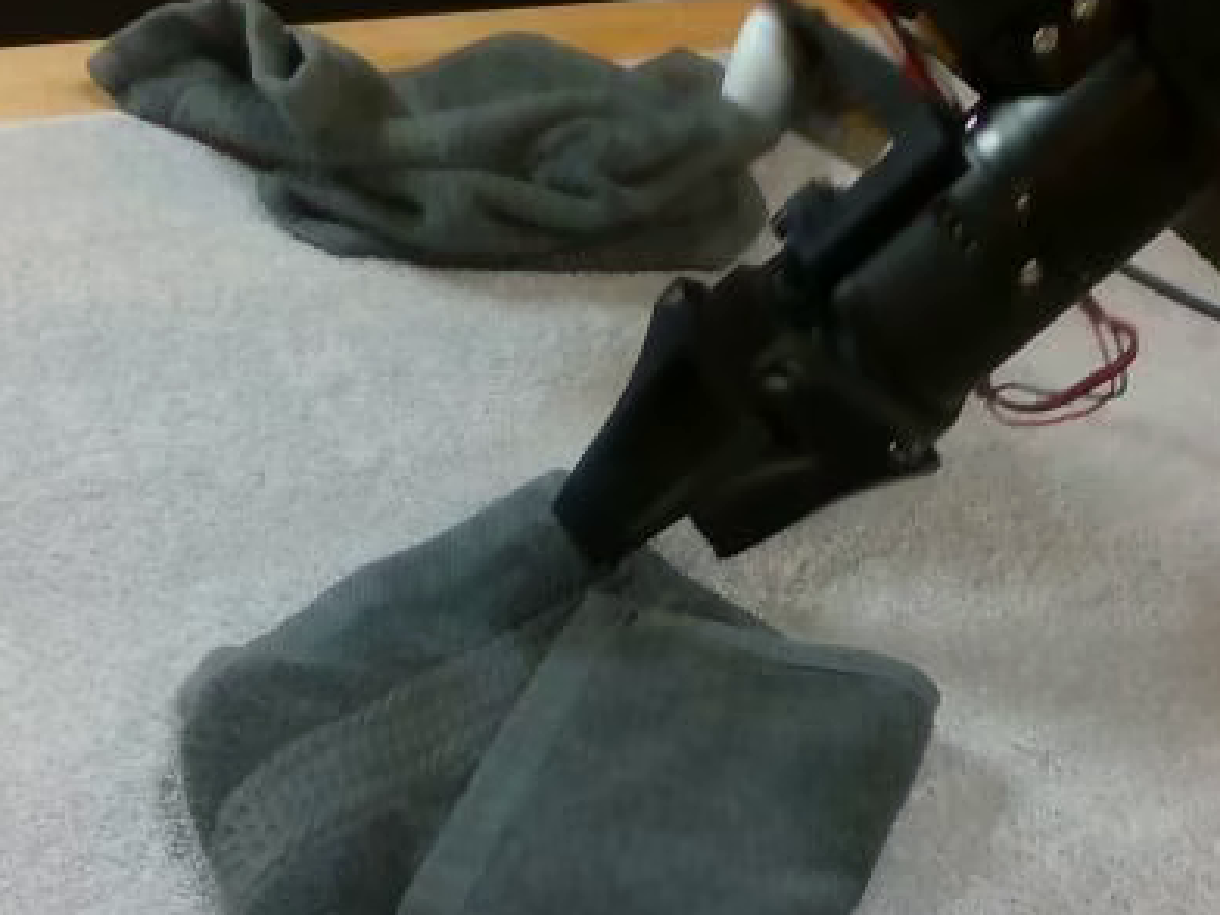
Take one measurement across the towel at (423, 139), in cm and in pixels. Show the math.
Real span ≈ 24.6 cm
Endpoints: (114, 97), (756, 186)
Apparent span = √((756 - 114)² + (186 - 97)²) = 648 px
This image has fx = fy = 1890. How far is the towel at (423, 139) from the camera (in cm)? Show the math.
Distance from the camera = focal length × real span / apparent span = 1890 × 24.6 / 648 = 71.8 cm
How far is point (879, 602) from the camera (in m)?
0.622
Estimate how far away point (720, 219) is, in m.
0.751
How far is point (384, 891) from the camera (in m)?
0.474
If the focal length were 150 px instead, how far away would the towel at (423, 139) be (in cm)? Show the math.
Distance from the camera = focal length × real span / apparent span = 150 × 24.6 / 648 = 5.7 cm
